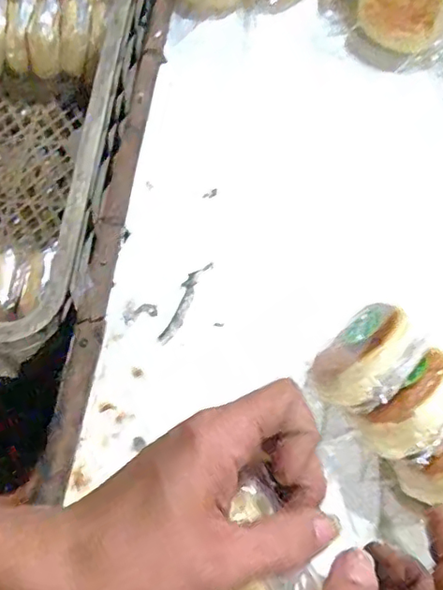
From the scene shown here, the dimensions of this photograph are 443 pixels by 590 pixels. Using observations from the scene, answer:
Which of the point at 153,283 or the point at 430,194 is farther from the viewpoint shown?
the point at 430,194

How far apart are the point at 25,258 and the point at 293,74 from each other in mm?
328

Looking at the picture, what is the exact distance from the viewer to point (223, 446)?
0.233 m

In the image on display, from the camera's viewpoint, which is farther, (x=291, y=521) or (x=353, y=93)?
(x=353, y=93)

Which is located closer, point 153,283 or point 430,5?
point 153,283

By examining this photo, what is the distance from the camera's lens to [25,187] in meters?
0.661

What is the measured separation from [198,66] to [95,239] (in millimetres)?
215

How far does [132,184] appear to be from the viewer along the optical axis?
0.498m

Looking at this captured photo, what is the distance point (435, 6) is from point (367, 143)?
6.07 inches

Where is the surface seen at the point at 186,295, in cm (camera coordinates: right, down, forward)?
(-2.9, 0.0, 46.3)

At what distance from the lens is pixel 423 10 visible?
554 mm

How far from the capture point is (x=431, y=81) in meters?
0.567

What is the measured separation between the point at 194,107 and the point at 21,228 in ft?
0.838

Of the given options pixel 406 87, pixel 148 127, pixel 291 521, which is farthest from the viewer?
pixel 406 87

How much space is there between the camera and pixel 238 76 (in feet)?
1.815

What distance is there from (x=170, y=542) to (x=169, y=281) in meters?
0.273

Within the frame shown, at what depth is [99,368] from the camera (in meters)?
0.428

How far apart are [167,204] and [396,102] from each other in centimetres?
26.6

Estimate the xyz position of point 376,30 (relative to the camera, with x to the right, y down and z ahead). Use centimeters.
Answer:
(15.9, -27.3, 56.7)

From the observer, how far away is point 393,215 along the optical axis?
0.525m

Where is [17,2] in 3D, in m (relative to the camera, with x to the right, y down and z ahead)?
(-0.259, -0.371, 0.681)

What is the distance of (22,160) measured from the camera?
2.226 feet

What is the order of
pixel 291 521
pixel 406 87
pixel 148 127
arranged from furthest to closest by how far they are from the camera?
pixel 406 87, pixel 148 127, pixel 291 521
